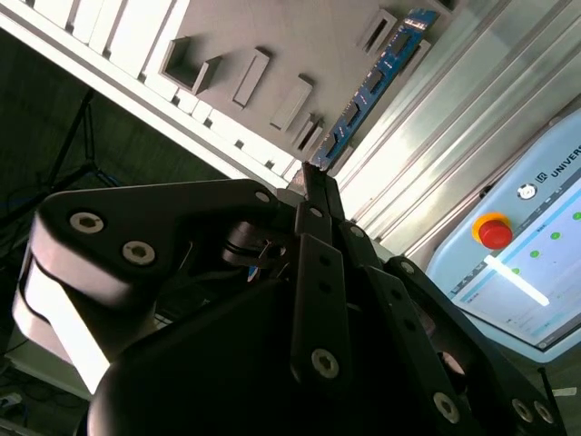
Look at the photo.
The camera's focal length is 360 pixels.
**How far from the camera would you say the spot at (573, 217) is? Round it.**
36 cm

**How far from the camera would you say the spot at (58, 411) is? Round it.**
217 cm

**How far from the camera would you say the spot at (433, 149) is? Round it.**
37 cm

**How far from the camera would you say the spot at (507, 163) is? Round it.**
37 cm

